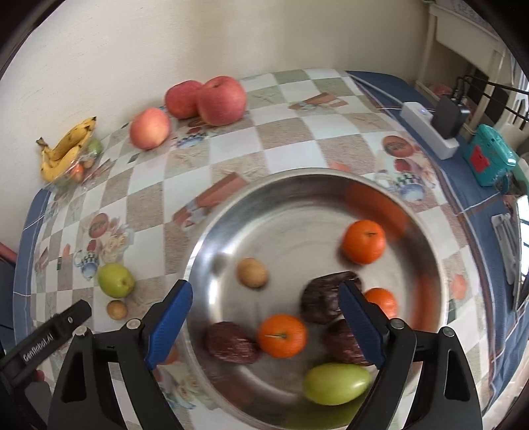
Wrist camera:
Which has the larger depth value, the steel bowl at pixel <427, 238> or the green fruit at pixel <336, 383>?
The steel bowl is farther.
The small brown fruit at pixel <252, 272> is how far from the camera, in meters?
I'd say 0.162 meters.
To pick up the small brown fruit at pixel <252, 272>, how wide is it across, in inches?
1.1 inches or so.
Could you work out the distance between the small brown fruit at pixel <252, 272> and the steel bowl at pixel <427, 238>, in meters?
Around 0.160 meters.
